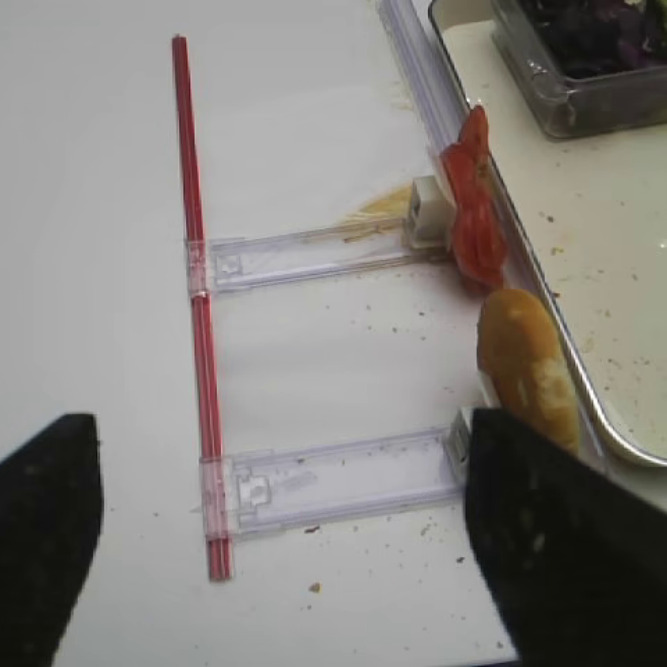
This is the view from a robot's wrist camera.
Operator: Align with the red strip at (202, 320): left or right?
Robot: The answer is left.
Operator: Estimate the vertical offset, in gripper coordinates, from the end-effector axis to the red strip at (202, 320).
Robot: Move the gripper 8.1 cm down.
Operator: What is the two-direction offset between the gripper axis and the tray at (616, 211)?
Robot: The gripper should go 20.1 cm to the right and 2.9 cm down.
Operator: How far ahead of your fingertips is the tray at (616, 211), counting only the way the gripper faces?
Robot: Close to 29.2 cm.
